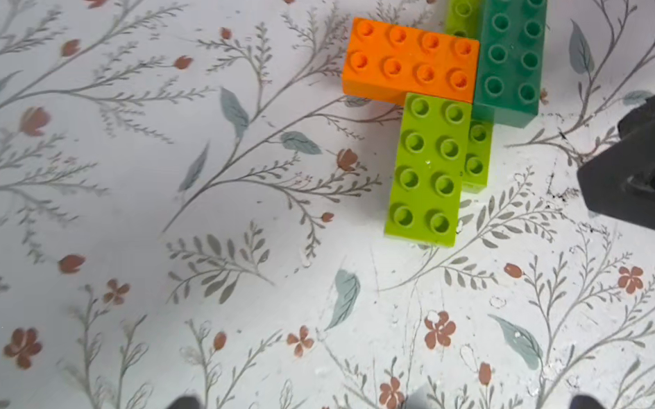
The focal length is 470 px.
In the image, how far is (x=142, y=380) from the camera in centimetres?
24.4

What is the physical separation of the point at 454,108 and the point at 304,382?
5.64 inches

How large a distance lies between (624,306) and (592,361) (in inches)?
1.24

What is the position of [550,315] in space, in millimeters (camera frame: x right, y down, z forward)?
(114, 53, 230)

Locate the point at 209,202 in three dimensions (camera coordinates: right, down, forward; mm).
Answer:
(-59, -3, 254)

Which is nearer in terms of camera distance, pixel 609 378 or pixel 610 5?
pixel 609 378

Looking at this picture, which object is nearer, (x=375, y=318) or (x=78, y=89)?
(x=375, y=318)

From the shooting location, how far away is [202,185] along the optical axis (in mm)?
256

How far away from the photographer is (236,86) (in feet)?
0.86

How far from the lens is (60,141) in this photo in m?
0.27

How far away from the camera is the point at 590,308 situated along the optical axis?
0.23 m

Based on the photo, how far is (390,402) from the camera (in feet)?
0.76

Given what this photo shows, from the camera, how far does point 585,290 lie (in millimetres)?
230

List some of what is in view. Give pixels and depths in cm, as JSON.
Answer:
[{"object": "pinwheel", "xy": [443, 91], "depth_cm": 21.9}]

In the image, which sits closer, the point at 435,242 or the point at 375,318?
the point at 435,242

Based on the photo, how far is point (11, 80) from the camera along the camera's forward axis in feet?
0.89

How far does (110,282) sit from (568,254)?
0.23 meters

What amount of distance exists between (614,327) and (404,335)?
0.353 ft
